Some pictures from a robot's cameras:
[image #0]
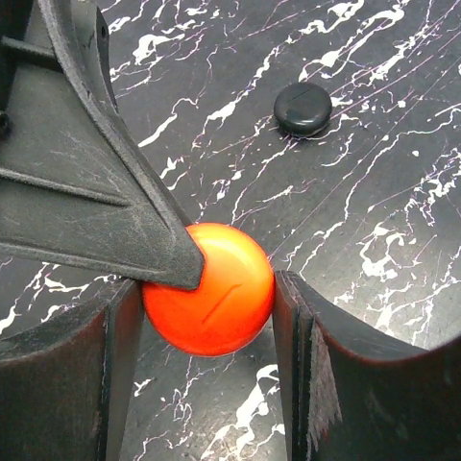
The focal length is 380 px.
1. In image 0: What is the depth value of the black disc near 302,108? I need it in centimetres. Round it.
Close to 31 centimeters.
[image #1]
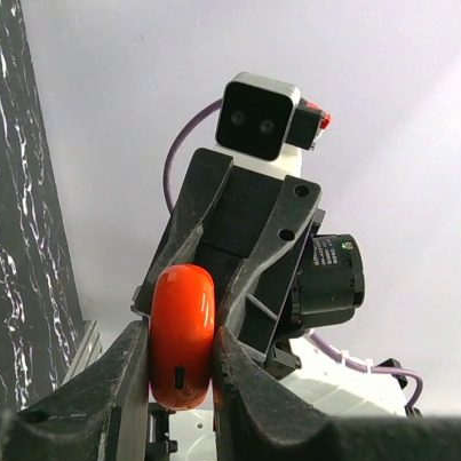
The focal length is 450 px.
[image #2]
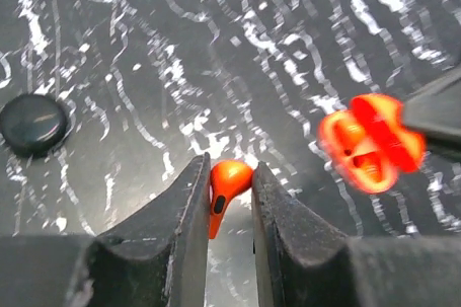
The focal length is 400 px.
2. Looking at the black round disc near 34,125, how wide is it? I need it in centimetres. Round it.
5 centimeters
